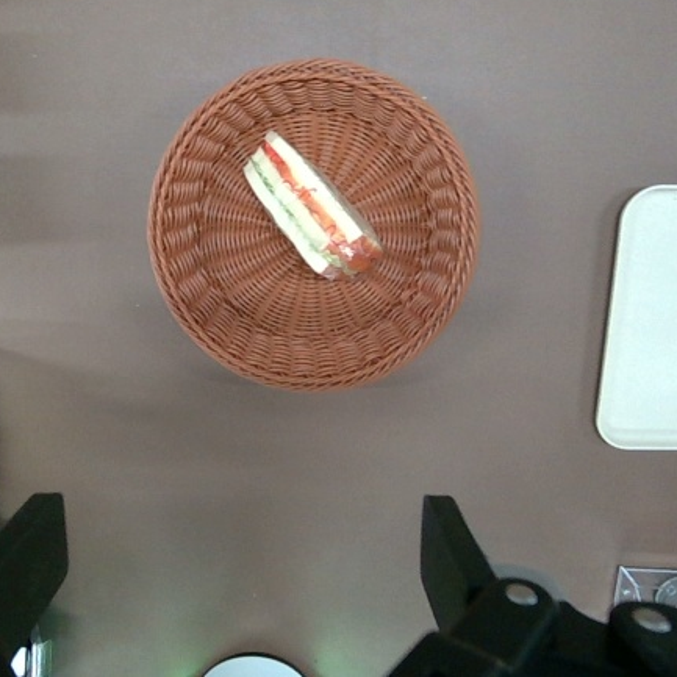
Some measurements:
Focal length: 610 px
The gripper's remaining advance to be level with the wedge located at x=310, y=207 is 34 cm.
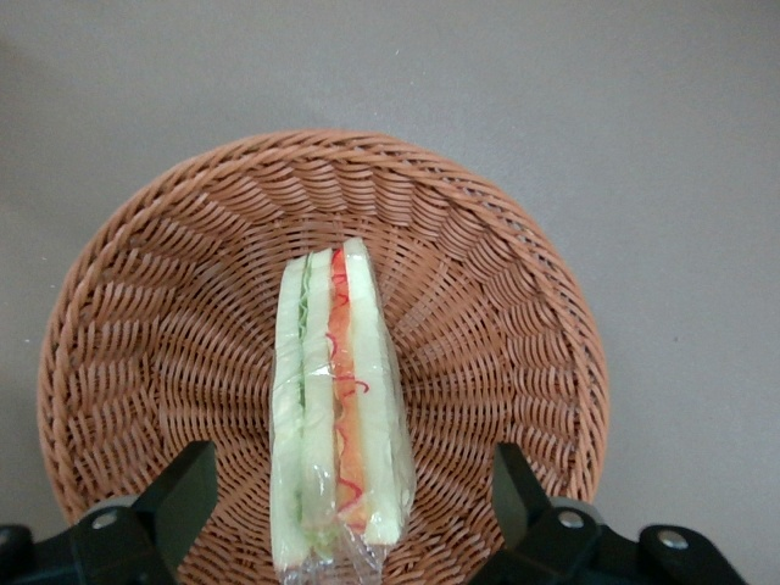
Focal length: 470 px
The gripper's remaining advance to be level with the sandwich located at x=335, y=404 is 3 cm.
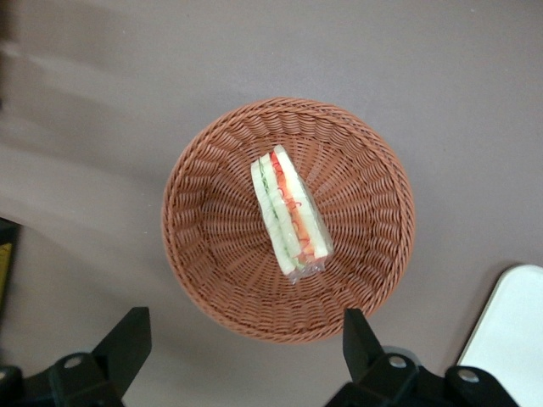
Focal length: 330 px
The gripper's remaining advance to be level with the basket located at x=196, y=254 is 25 cm.
